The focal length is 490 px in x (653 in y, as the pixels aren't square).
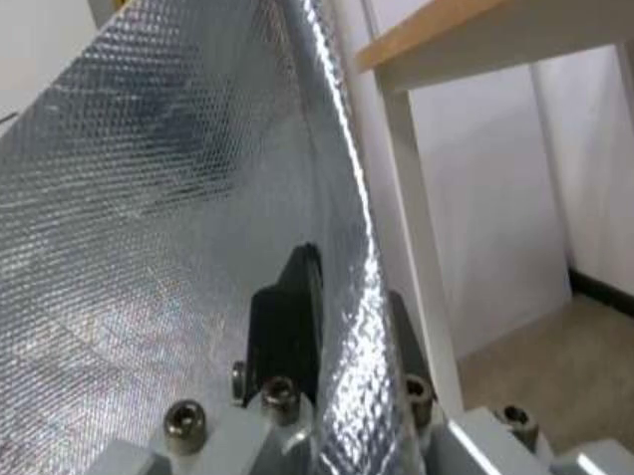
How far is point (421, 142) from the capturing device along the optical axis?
1.360 metres

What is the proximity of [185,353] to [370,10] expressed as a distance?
1.214 meters

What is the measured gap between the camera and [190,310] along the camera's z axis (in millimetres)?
170

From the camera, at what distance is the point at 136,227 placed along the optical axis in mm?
163

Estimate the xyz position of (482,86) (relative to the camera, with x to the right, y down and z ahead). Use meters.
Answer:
(0.443, -0.305, 1.360)

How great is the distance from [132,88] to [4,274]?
0.202 ft

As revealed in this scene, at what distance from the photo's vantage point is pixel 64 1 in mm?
2856

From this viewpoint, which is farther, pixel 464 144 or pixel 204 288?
pixel 464 144

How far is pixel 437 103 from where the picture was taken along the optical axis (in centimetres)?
135.0

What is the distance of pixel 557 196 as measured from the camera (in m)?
1.454

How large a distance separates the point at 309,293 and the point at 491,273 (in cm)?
141.7

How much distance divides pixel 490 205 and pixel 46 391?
138.9 cm

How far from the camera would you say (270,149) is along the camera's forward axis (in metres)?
0.158

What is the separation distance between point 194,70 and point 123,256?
0.054m

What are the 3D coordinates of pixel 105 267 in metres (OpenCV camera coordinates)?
(-0.073, 0.008, 0.161)

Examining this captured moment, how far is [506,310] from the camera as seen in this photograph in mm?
1468

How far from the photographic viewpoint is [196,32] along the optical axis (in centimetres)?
14.9

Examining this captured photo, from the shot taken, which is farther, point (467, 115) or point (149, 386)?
point (467, 115)

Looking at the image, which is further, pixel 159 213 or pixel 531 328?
pixel 531 328

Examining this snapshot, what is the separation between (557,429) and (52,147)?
118.5 centimetres

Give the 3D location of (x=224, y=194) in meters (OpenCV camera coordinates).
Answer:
(-0.032, -0.011, 0.164)
